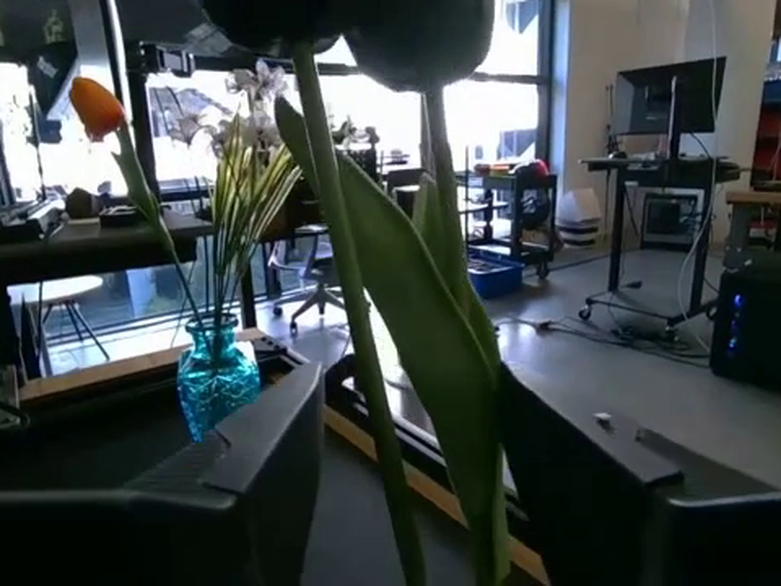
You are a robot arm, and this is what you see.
**Pulled directly away from the camera, would the orange-yellow tulip seen at 95,104 lead the way ahead of the dark tulip seen at 417,39?**
yes

**If a sheet were pulled sideways across the picture so it covered the orange-yellow tulip seen at 95,104 before the dark tulip seen at 417,39, which side would it come from, left or right?**
left

**Spin the picture a full turn in its own plane. Which side of the dark tulip seen at 417,39 is the orange-yellow tulip seen at 95,104 on then, left or right?**
left

